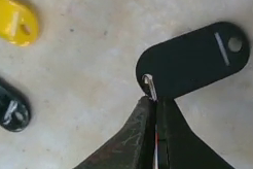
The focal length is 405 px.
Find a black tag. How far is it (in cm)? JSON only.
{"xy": [195, 60], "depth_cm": 15.9}
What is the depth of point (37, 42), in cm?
19.1
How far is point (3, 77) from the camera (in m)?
0.200
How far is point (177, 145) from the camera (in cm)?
9.5
